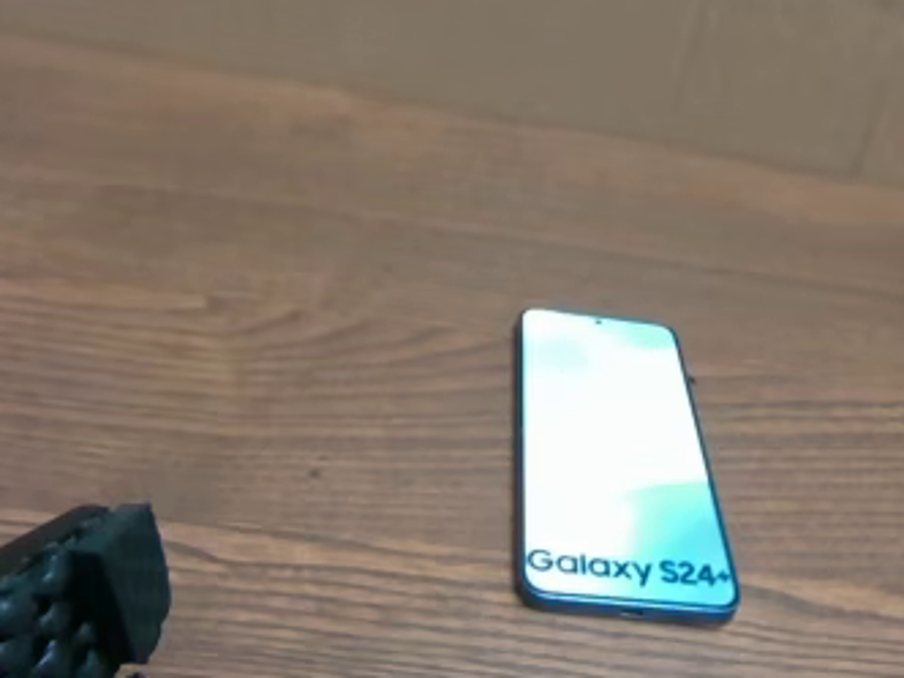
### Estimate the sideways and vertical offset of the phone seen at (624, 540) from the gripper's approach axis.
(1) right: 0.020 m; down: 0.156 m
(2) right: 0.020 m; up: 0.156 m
1

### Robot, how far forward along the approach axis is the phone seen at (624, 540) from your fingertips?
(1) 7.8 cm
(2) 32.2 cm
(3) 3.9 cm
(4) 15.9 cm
4

